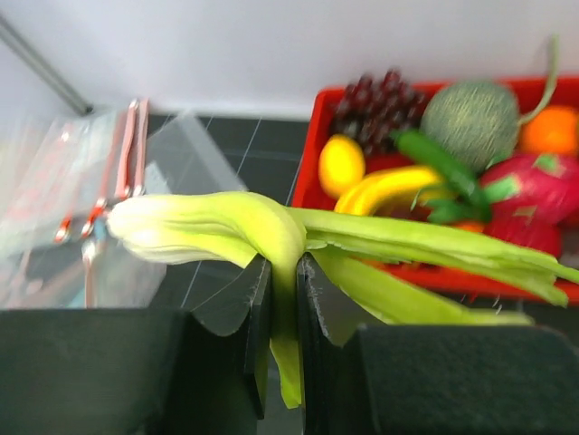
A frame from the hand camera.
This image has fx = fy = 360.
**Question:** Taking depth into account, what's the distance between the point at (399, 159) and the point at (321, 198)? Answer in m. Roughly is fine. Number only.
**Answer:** 0.12

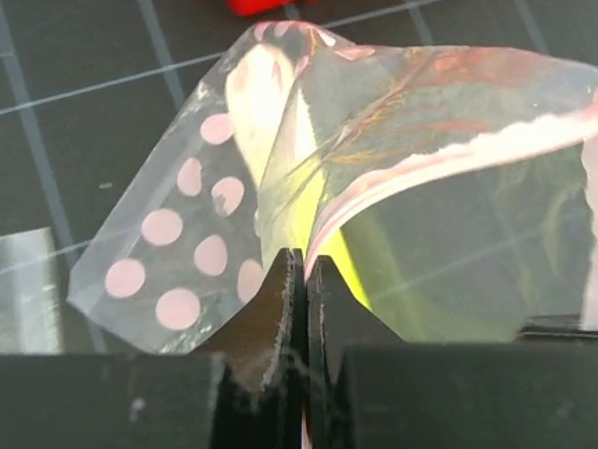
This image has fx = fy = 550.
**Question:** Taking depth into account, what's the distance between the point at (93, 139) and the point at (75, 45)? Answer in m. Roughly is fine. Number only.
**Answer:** 0.07

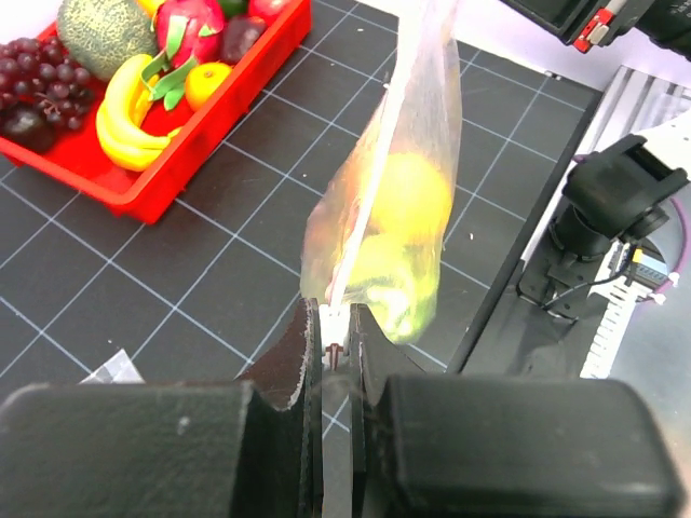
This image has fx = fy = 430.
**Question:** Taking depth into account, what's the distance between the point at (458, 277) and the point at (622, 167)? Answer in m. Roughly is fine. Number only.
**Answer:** 0.19

